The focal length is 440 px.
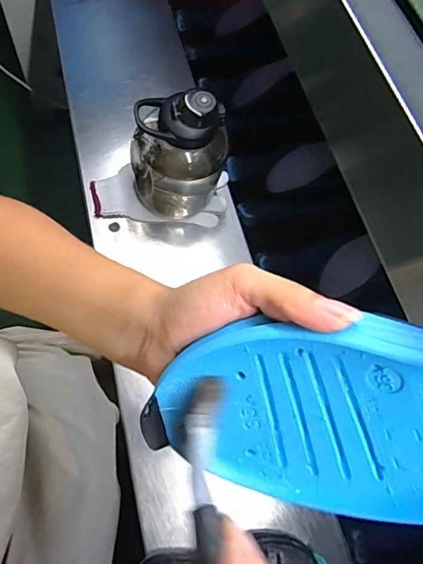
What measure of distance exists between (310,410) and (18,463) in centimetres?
20.7

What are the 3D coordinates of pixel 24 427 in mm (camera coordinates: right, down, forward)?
(-131, 95, 310)

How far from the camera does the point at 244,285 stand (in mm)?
220

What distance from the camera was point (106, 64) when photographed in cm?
74.6

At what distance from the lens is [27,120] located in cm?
145.1

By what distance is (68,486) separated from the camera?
1.332ft

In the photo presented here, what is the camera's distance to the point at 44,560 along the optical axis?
1.271 feet

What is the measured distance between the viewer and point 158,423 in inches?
9.54

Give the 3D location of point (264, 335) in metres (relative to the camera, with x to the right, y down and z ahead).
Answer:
(0.022, 0.021, 0.215)

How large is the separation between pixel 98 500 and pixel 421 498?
1.124ft

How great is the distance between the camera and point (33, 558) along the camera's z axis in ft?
1.22

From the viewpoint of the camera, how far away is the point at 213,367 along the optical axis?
0.23 m

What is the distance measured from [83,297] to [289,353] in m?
0.12

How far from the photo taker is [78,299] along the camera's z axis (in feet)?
0.86

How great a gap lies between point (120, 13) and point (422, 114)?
0.71 meters

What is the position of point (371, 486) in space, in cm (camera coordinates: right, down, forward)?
(6.9, 8.9, 23.7)

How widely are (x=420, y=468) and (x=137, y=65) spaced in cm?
76.0

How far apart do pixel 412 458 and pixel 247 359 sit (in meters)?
0.08

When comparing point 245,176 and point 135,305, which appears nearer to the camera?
point 135,305
